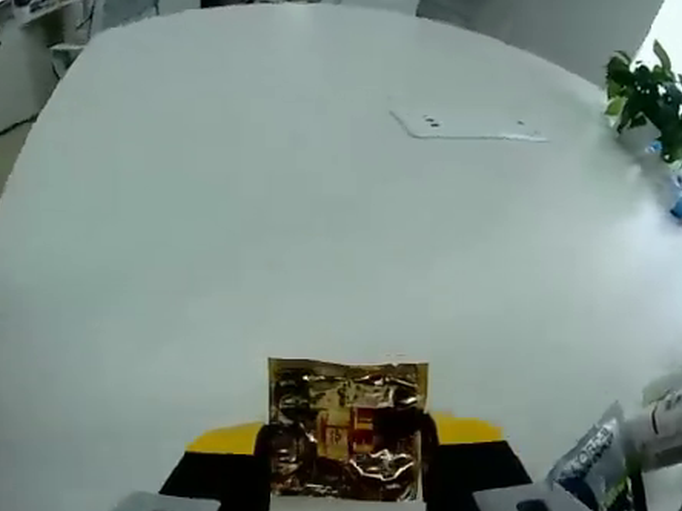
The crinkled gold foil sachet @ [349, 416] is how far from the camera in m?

0.100 metres

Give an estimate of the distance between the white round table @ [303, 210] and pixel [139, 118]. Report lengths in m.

0.227 metres

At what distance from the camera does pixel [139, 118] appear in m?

0.283 metres

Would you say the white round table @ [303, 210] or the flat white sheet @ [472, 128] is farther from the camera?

The flat white sheet

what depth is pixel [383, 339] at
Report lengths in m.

0.201 metres

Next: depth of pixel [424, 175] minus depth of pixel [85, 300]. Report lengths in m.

0.126 metres

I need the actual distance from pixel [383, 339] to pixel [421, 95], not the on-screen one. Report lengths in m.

0.350 metres

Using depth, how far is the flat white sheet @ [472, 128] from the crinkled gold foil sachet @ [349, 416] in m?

0.395 metres

